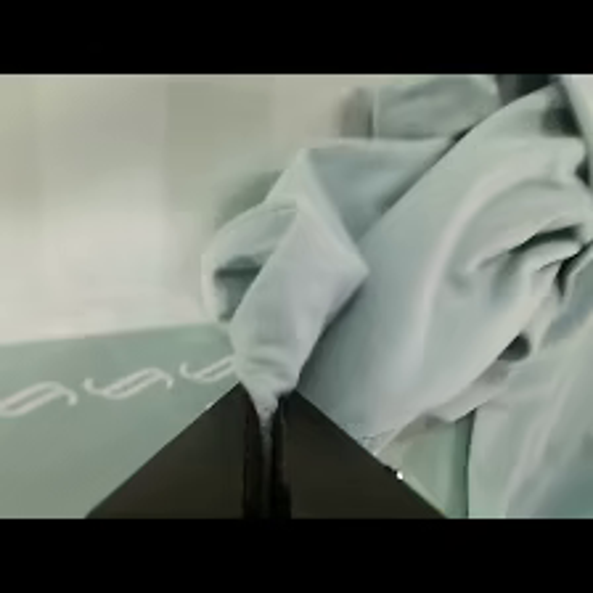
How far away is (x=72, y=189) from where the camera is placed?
0.195 m

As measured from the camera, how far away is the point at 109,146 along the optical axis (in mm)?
196

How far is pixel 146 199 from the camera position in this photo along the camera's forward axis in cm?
20.8

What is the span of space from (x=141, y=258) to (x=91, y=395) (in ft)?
0.165

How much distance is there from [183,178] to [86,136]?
3.4 cm

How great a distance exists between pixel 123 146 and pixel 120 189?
1.3 centimetres

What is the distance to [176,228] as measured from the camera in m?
0.216

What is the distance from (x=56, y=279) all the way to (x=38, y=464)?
0.211 feet

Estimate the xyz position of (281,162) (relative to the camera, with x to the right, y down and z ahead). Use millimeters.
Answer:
(2, -52, 228)

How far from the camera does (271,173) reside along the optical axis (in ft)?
0.747

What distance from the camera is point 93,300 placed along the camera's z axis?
0.684ft

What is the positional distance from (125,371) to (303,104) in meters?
0.113

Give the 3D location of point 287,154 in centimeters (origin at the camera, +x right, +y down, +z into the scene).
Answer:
(0.4, -5.5, 22.9)

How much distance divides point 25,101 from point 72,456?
0.384ft

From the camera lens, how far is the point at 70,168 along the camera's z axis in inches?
7.57

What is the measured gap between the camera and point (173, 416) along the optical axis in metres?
0.236

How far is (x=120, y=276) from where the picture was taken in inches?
8.30

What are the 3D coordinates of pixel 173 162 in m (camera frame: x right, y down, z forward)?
(-0.034, -0.047, 0.208)
